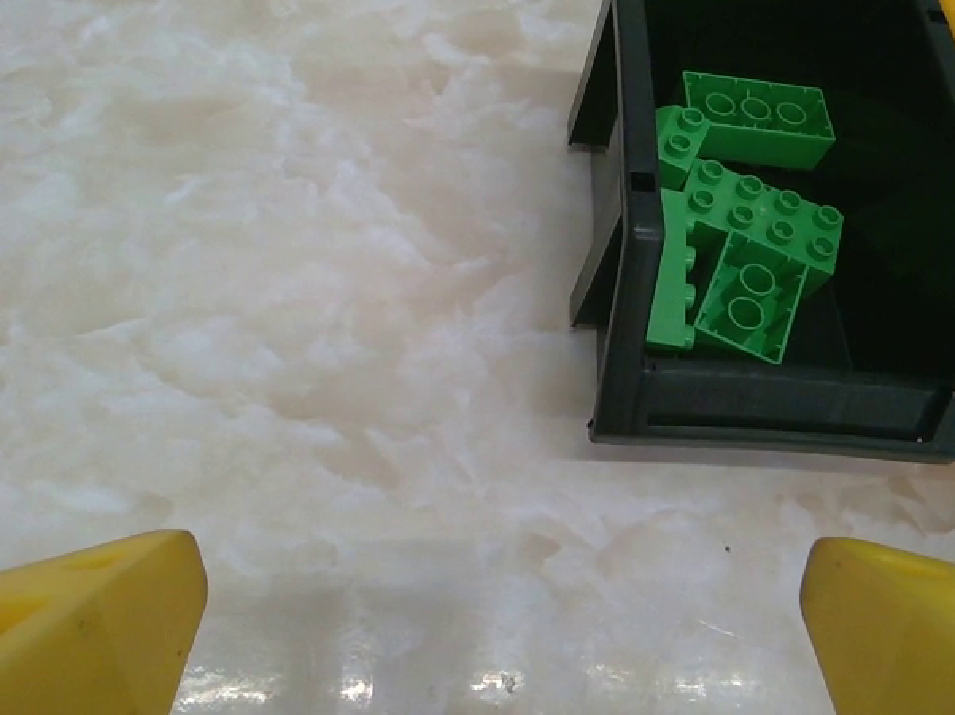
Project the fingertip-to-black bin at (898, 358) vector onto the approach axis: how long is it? ~4.8 inches
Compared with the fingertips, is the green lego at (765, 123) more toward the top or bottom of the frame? top
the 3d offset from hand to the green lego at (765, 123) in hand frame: right: 4.4 inches, up: 1.5 inches and forward: 8.3 inches
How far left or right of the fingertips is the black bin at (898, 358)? right: 5.4 inches
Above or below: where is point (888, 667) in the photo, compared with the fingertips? below
